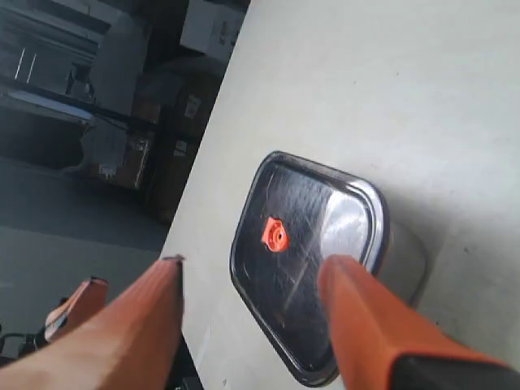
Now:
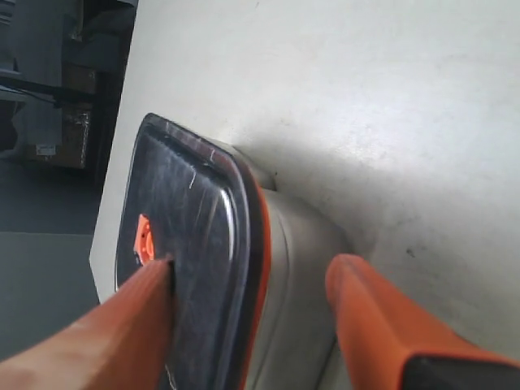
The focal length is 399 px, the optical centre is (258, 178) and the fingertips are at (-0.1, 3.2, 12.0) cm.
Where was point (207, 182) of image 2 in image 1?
[347, 197]
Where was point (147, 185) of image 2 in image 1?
[278, 197]
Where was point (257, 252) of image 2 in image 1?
[387, 236]
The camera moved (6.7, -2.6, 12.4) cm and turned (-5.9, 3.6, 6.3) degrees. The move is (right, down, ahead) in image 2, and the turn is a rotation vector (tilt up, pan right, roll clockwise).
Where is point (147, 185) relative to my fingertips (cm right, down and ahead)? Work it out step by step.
In image 1: (278, 197)
Lens distortion: small
Without the rotation = (278, 197) rotated by (5.9, -3.6, -6.3) degrees = (253, 155)
Disparity in x = 253 - 147 = 106 px
Pixels from centre = 253 - 258 = -5 px
Depth = (focal length · move right - pixels from centre · move ahead) / disparity = (399 · 6.7 - (-5) · 12.4) / 106 = (2673.3 - (-62)) / 106 = 2735.3 / 106 = 25.8 cm
Right of the camera = (x - centre x) · depth / focal length = (147 - 258) · 25.8 / 399 = -7.2 cm
Down from the camera = (y - centre y) · depth / focal length = (185 - 178) · 25.8 / 399 = 0.5 cm
From the fingertips = (right, down, depth) - fingertips = (-7.2, 0.5, 25.8) - (-0.1, 3.2, 12.0) = (-7.1, -2.7, 13.8) cm
Is that point where the fingertips would close? no
